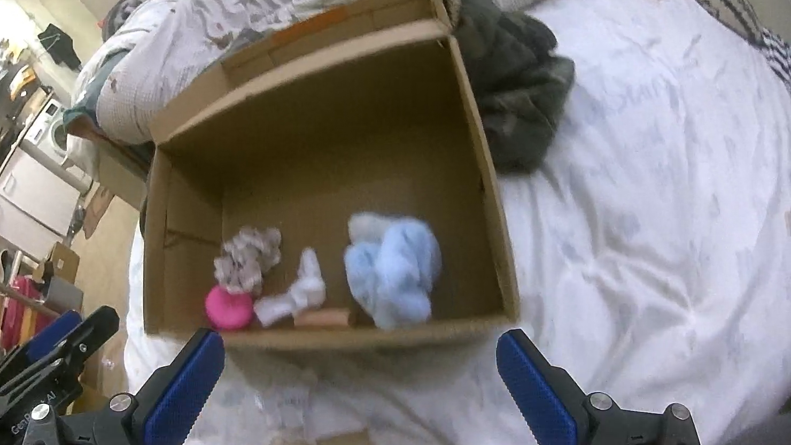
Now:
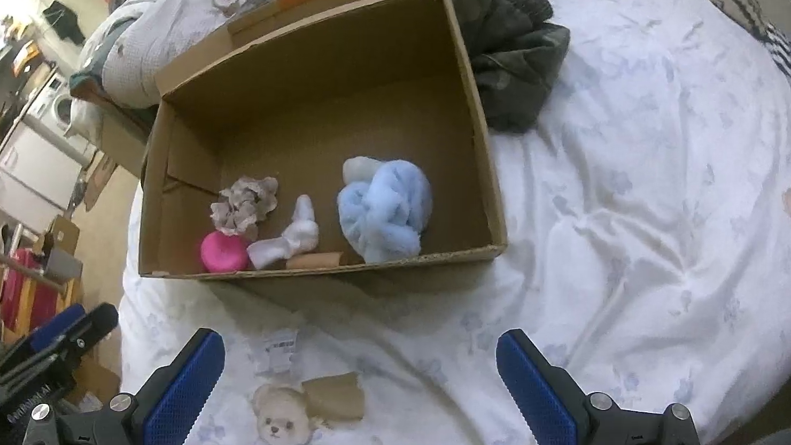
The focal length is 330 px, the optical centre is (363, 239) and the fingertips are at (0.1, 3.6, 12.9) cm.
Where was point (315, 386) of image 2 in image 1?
[328, 441]
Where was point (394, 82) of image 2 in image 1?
[398, 127]
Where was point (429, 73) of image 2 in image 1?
[435, 120]
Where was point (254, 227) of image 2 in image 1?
[259, 282]
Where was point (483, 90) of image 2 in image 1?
[490, 138]
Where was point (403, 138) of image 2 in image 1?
[409, 190]
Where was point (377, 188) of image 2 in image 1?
[387, 255]
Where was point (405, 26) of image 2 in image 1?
[410, 73]
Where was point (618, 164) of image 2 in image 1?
[625, 205]
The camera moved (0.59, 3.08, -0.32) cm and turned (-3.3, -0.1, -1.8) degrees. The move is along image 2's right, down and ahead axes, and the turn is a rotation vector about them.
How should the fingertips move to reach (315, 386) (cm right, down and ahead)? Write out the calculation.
In image 1: (328, 441)
Lens distortion: too large to triangulate
Depth by eye ≈ 23.9 cm
Right of the camera ≈ -3.8 cm
Down from the camera ≈ 11.5 cm
Offset = (right, down, depth) - fingertips = (-3.8, 11.5, 23.9) - (0.1, 3.6, 12.9) = (-3.9, 7.9, 11.0) cm
Is that point where the fingertips would close? no
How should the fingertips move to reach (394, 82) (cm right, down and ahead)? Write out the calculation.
In image 1: (398, 127)
Lens distortion: too large to triangulate
Depth by eye ≈ 29.3 cm
Right of the camera ≈ 3.1 cm
Down from the camera ≈ -15.2 cm
Offset = (right, down, depth) - fingertips = (3.1, -15.2, 29.3) - (0.1, 3.6, 12.9) = (3.0, -18.8, 16.4) cm
Is that point where the fingertips would close? no
